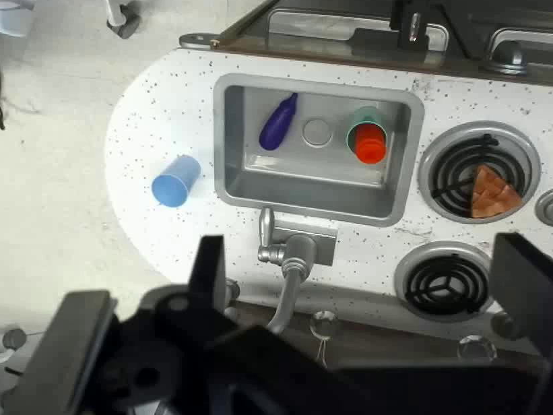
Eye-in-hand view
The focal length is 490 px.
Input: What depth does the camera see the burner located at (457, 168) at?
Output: Close to 58.7 cm.
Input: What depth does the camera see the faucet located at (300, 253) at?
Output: Close to 67.5 cm.
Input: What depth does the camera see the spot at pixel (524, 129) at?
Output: Close to 55.4 cm.
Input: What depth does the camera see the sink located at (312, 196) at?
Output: Close to 68.8 cm.
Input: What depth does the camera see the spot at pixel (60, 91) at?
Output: Close to 143.5 cm.
